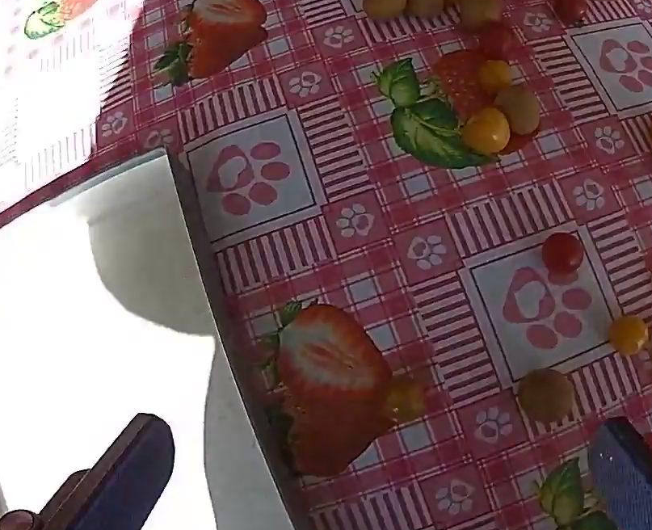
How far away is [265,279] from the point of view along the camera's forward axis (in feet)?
0.861

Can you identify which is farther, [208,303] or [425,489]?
[208,303]

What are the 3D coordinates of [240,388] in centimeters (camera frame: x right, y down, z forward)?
(-4.3, 6.1, 24.2)

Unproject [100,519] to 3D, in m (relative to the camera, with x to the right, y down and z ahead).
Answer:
(-0.042, 0.045, 0.075)

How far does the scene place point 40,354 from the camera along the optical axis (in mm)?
268

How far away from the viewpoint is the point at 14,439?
257 millimetres

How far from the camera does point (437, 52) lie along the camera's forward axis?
28.3 cm

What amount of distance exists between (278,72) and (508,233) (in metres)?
0.169

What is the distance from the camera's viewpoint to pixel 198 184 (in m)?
0.283

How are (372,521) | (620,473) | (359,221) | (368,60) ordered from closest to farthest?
(620,473), (372,521), (359,221), (368,60)

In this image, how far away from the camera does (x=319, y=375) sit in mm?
247

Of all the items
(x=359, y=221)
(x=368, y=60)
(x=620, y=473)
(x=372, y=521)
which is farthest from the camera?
(x=368, y=60)

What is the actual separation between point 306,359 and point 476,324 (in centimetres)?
8.7

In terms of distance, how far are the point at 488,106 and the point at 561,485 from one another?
21.4 cm

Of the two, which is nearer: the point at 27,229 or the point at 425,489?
the point at 425,489

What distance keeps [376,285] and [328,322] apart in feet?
0.102

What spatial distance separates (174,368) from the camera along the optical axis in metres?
0.254

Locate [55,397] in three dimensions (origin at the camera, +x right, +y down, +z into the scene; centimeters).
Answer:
(-16.3, 7.7, 25.9)

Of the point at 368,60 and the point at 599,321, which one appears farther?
the point at 368,60

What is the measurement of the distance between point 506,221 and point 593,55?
0.451 feet

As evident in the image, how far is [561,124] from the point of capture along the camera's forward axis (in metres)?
0.260

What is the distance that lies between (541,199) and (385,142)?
92 mm

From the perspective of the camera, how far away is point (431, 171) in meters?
0.263
